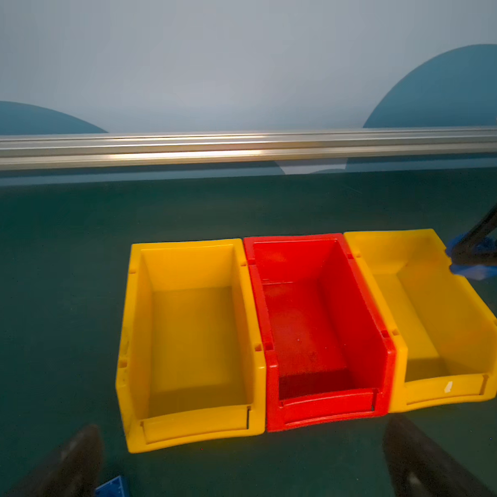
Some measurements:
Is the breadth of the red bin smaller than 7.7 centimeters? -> No.
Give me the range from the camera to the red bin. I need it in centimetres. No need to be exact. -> 33 centimeters from the camera.
